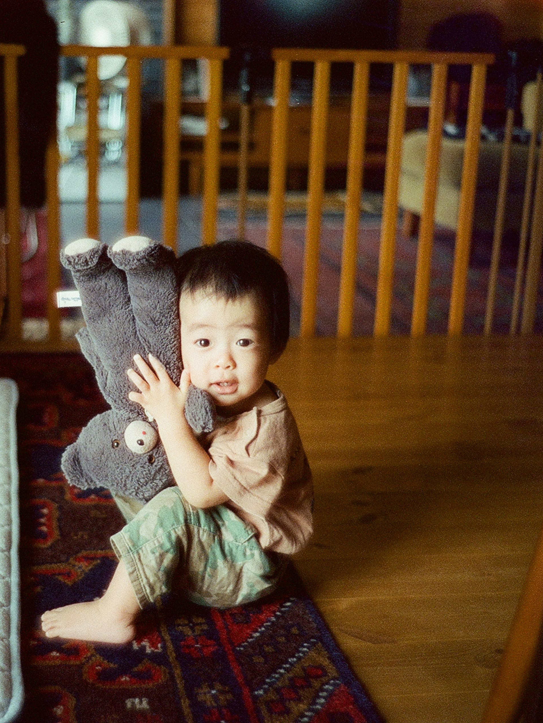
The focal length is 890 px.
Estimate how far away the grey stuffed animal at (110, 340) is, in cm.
117.2
